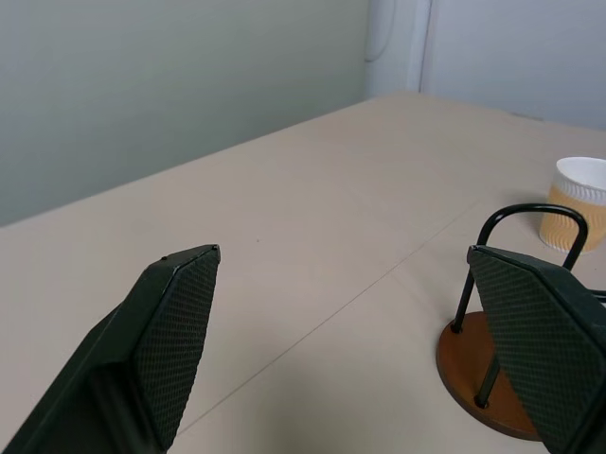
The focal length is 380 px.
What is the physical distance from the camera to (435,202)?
47.5 cm

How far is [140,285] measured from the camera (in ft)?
0.238

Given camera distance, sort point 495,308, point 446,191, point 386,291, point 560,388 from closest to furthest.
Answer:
1. point 560,388
2. point 495,308
3. point 386,291
4. point 446,191

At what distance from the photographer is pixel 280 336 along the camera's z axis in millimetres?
318

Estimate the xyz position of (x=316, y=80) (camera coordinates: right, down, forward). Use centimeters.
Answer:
(3.2, -37.2, 93.1)

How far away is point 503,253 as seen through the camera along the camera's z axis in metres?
0.091

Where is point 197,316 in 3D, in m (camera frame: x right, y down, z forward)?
(-0.025, 0.020, 0.086)

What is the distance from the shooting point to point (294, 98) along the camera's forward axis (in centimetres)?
90.3

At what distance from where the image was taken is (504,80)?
866mm

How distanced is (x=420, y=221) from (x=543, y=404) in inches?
15.17

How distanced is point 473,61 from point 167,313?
40.20 inches

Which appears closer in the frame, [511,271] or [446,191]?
[511,271]

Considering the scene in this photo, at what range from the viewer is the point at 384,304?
342mm

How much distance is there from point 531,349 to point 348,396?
0.721 ft

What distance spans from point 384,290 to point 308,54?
71.7cm

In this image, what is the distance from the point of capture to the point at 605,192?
34.0cm

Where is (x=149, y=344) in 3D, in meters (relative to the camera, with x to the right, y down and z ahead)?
(-0.026, 0.020, 0.063)

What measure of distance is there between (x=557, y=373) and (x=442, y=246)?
35.2cm

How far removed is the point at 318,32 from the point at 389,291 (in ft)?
2.462

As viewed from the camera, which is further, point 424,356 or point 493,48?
point 493,48

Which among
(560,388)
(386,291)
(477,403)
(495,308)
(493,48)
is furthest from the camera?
(493,48)

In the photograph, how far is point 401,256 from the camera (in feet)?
1.294

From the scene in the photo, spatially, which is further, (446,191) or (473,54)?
(473,54)
